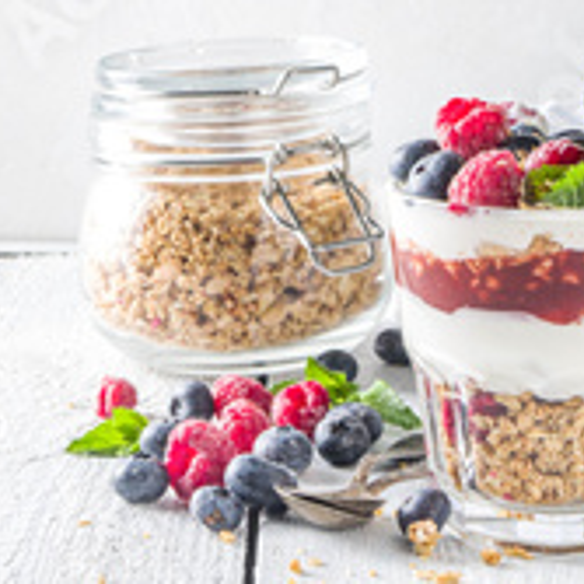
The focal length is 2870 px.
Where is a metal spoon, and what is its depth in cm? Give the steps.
Location: (361, 487)
Edges: (302, 515), (424, 452)
Apparent size = √((424 - 302)² + (515 - 452)²) = 137 px
True size ≈ 3.8 cm
Depth = focal length · true size / apparent size = 2870 · 3.8 / 137 = 79.6 cm
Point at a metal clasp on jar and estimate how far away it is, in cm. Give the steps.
Location: (326, 180)
Edges: (278, 145), (368, 264)
Apparent size = √((368 - 278)² + (264 - 145)²) = 149 px
True size ≈ 4.8 cm
Depth = focal length · true size / apparent size = 2870 · 4.8 / 149 = 92.5 cm
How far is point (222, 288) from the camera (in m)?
0.929
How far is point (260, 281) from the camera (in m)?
0.930
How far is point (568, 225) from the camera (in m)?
0.738
